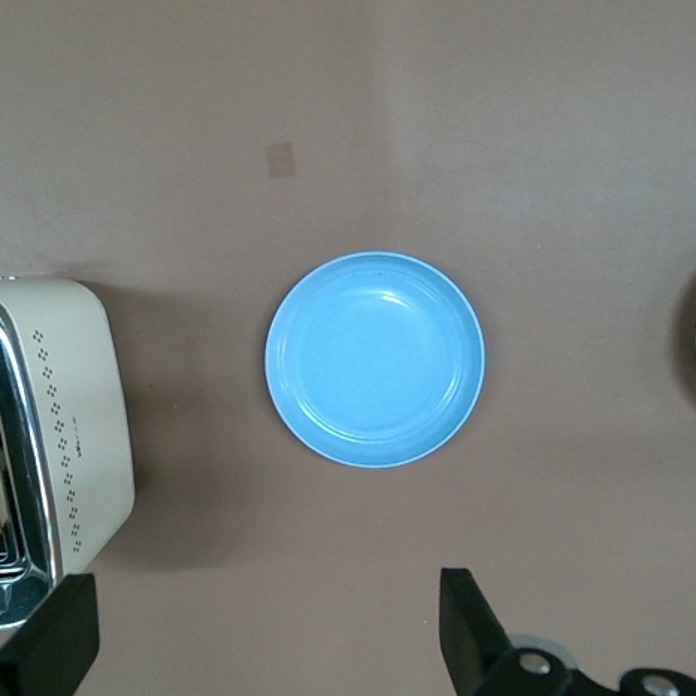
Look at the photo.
- Does moving the toaster to the image centre require decreasing its x-coordinate? Return JSON.
- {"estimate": "no"}
- If the camera pans left, does the toaster leave the frame earlier or later than whatever is at the centre right now? Return JSON.
- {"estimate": "later"}
